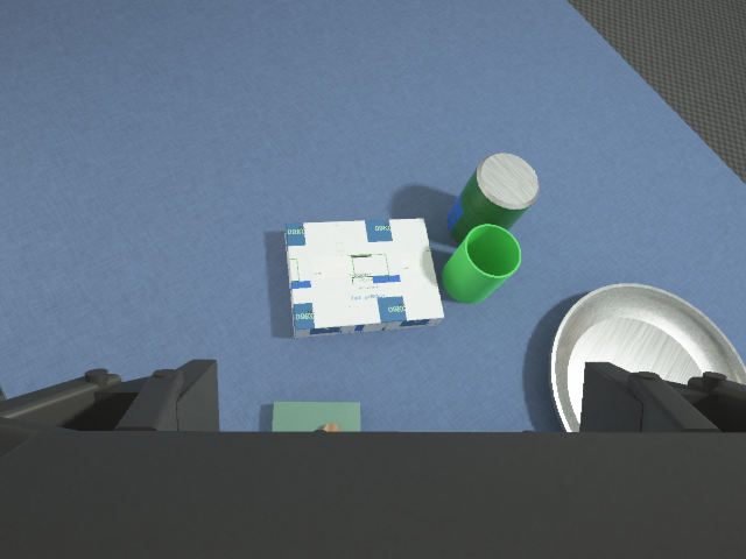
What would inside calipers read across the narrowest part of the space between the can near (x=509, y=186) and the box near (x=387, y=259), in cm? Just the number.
3.9
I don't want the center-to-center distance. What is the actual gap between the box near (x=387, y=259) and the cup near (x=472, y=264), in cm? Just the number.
1.9
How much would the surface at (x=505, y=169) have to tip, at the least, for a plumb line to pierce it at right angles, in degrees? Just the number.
0
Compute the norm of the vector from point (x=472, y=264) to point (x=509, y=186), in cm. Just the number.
9.6
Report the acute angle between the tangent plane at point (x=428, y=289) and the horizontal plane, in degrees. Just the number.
0
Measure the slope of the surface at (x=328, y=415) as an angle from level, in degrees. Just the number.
0
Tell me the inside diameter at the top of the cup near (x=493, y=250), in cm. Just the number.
6.0
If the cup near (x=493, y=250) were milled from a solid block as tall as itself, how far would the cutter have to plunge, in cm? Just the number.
7.8
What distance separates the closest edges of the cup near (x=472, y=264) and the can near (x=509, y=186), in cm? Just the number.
0.8
